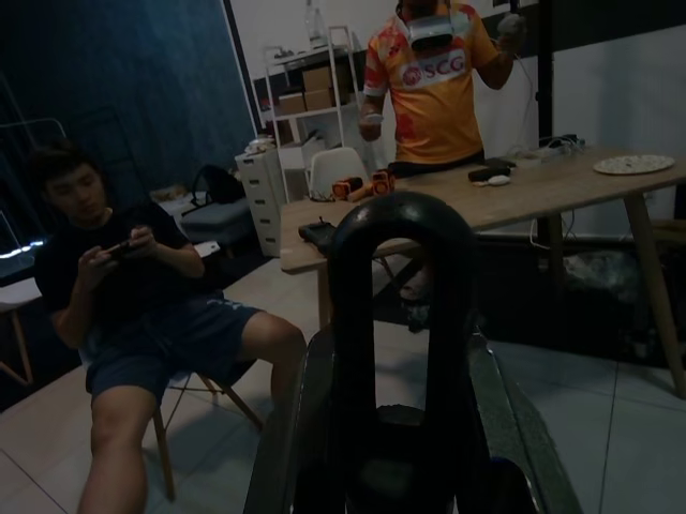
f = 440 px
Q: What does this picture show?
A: A dim room where one man sits on a chair holding a device and another person stands behind a wooden table, with a dark gripper in the foreground.
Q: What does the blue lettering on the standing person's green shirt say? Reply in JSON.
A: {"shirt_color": "orange", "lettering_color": "red", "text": "SCG", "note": "The shirt is orange, not green, and the lettering is red, not blue."}
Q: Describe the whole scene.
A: The room is dimly lit, with a pale tiled floor, a dark blue wall on the left and a white shelf holding boxes at the back. A man in a dark shirt and blue shorts sits on the left looking at a device in his hands, while someone in an orange shirt stands behind a wooden table. The table holds several items, including cables and a round plate-like object, and a dark gripper fills the lower middle of the view.
Q: How far are the point at (485,438) and the standing person at (434,87) from each other (m)? Leave out the unit.
A: 1.536
Q: Which is the more distant of the point at (424,227) and the standing person at (434,87)?
A: standing person at (434,87)
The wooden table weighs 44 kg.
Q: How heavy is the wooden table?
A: 44 kg
